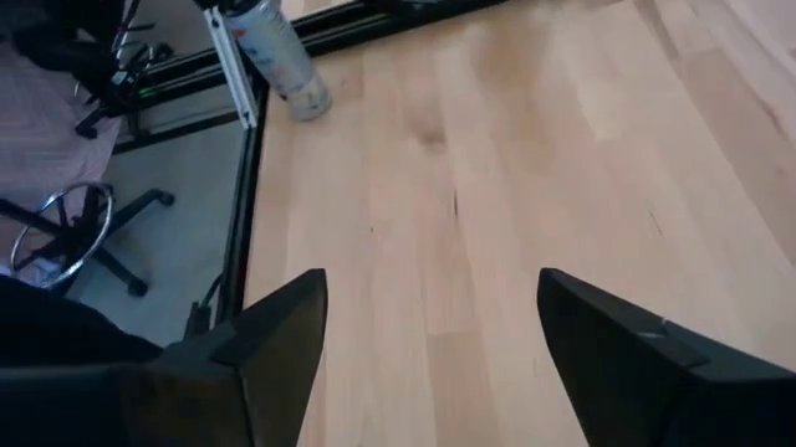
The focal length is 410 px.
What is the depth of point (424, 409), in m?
0.323
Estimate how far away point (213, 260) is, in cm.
152.6
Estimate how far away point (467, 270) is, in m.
0.367
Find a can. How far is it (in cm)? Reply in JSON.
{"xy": [258, 25], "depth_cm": 39.8}
